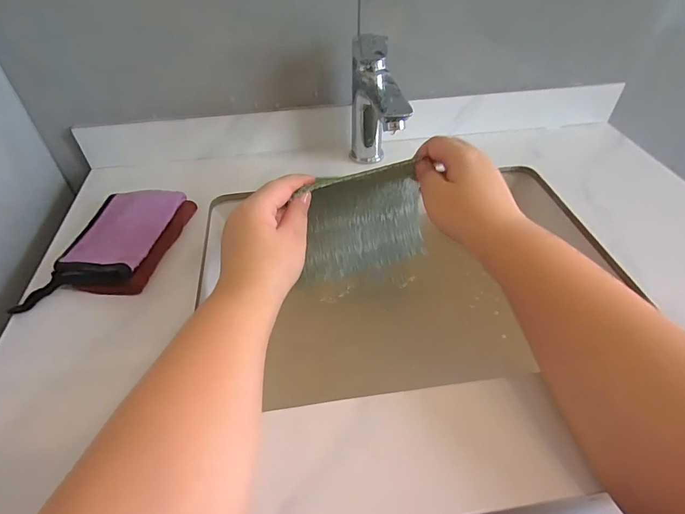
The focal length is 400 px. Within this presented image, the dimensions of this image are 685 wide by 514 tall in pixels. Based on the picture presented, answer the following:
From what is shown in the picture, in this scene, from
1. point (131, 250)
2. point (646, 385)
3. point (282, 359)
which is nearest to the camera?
point (646, 385)

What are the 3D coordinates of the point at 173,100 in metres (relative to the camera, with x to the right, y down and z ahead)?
(-0.232, -0.215, 0.544)

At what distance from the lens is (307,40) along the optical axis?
0.505 meters

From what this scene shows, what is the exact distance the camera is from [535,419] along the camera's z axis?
312 mm

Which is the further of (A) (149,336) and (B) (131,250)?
(B) (131,250)

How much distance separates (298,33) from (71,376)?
451mm

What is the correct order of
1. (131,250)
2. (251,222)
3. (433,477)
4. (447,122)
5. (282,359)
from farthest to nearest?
(447,122)
(282,359)
(131,250)
(251,222)
(433,477)

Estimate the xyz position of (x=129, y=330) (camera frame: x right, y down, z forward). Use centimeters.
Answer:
(-20.6, 7.1, 38.3)

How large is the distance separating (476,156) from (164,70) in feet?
1.375

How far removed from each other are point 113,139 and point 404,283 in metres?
0.448

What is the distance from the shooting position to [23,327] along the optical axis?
0.381m

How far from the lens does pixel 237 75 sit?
0.529 meters

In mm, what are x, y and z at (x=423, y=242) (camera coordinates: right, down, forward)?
(109, -20, 541)

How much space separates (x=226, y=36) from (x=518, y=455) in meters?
0.549

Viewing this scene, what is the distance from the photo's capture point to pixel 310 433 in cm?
30.8

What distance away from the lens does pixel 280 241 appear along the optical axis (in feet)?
1.166

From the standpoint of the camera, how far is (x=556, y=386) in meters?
0.306

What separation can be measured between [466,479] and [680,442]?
5.21 inches

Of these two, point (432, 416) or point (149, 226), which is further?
point (149, 226)

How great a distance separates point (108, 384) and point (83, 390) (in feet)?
0.064

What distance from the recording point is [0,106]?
0.467 meters

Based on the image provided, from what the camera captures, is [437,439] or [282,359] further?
[282,359]

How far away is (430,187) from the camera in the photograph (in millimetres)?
383
